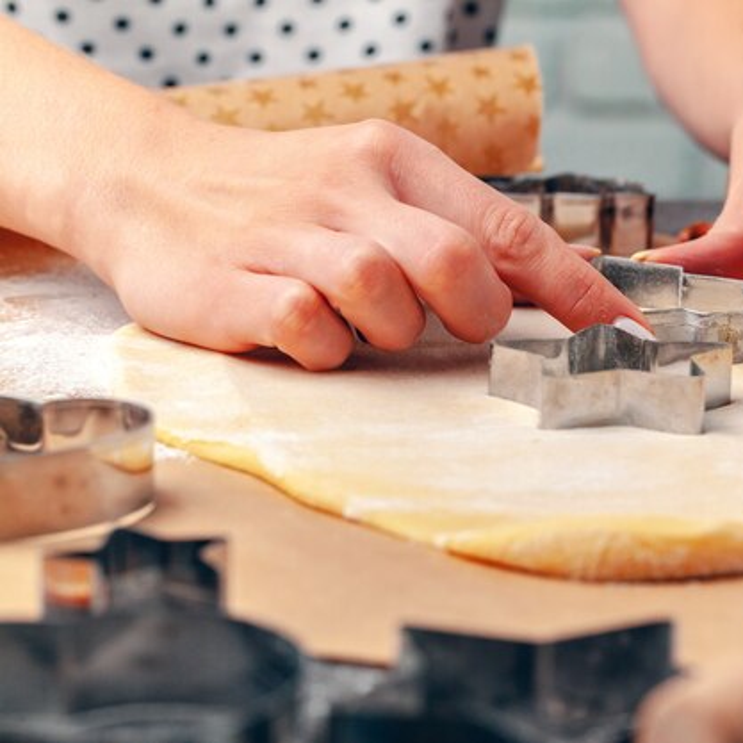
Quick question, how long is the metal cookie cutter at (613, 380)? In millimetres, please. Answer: 69
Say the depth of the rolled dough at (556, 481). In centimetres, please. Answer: 57.6
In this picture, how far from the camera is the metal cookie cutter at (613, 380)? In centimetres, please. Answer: 62.1
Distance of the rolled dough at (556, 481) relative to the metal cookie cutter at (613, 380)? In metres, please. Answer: 0.054
